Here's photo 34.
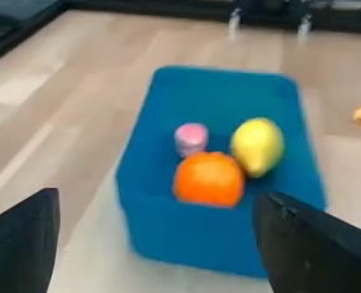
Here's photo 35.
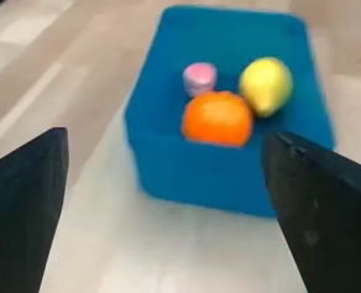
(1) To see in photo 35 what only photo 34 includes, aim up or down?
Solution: up
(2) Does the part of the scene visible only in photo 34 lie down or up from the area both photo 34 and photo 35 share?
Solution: up
